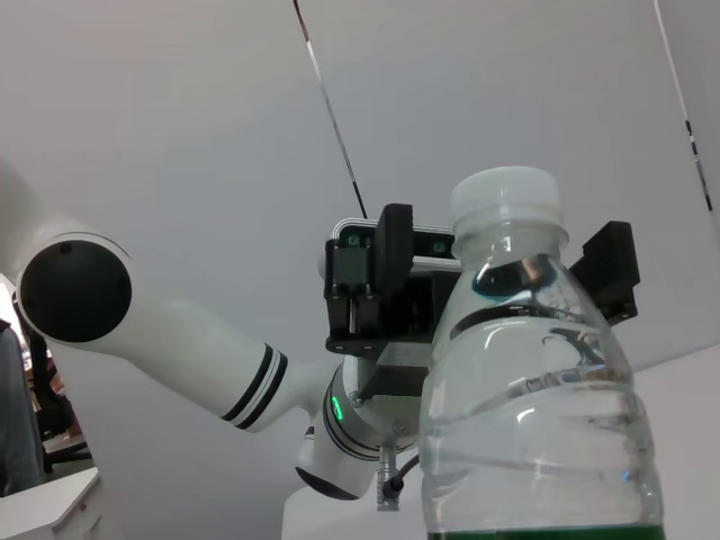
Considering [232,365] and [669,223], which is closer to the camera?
[232,365]

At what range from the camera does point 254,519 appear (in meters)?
0.831

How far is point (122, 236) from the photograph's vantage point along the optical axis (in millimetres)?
791

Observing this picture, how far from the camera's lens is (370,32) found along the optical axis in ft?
2.544

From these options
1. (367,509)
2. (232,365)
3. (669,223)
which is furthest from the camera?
(669,223)

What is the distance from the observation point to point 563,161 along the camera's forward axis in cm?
81.2

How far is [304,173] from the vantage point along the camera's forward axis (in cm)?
79.7

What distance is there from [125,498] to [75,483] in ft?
1.371

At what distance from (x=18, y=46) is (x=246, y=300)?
37.3cm

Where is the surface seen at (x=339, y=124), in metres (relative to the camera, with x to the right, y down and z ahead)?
(-0.033, -0.171, 0.790)

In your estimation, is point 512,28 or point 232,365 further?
point 512,28

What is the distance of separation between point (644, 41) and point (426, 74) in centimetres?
25.3

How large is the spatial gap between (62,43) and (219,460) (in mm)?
507

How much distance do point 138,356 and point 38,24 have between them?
490mm

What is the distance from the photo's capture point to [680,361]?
83.7 centimetres

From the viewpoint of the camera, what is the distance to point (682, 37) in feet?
2.490

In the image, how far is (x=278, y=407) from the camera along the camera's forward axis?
489 millimetres

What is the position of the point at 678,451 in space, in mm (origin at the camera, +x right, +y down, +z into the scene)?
(285, 165, 629)

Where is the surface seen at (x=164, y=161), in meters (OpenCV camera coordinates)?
(-0.232, -0.126, 0.784)

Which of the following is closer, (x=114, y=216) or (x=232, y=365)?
(x=232, y=365)

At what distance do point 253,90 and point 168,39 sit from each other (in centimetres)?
10.6

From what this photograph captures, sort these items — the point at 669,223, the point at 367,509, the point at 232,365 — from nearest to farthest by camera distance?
the point at 232,365 < the point at 367,509 < the point at 669,223

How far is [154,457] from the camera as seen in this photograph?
32.03 inches
